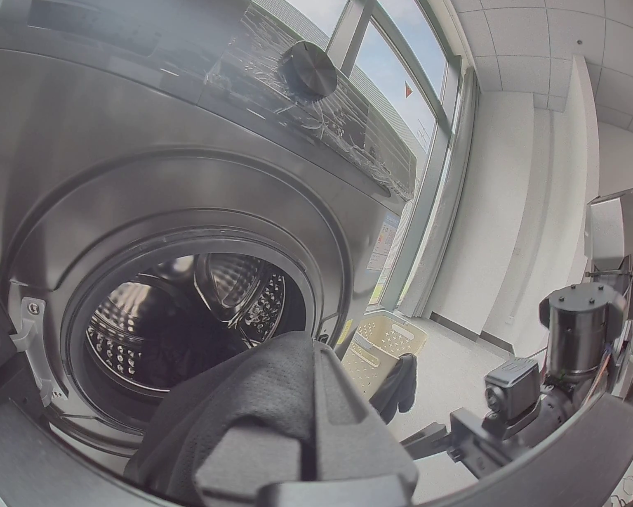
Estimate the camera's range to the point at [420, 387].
around 101.8 centimeters
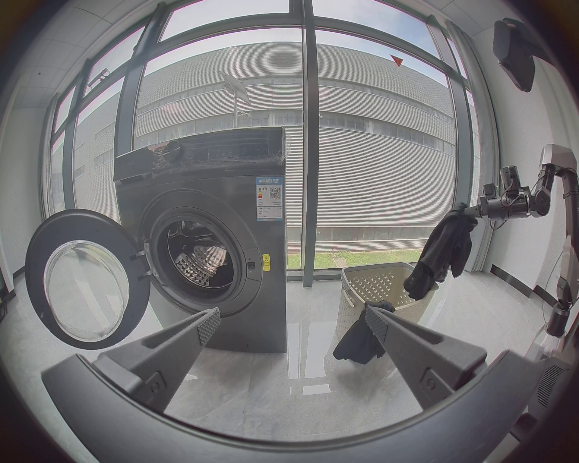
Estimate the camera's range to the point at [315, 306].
around 90.2 centimeters
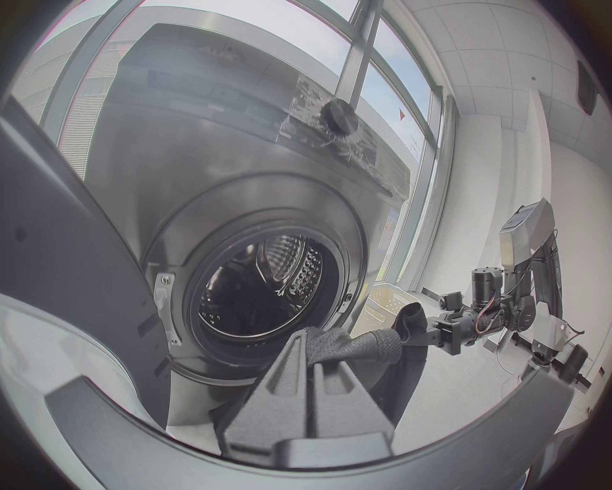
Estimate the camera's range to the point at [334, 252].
around 31.4 centimeters
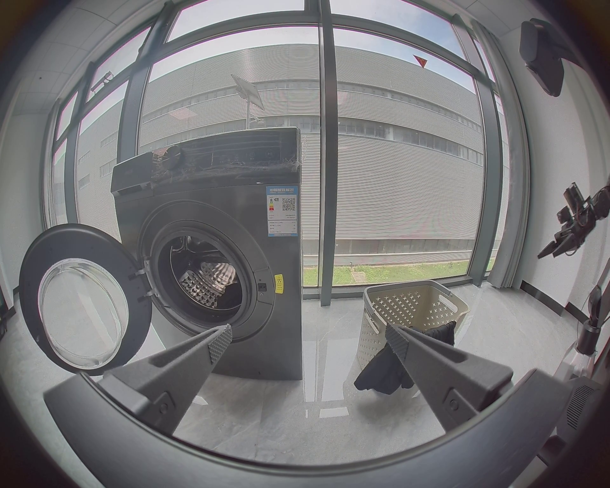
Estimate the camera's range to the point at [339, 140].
around 85.9 centimeters
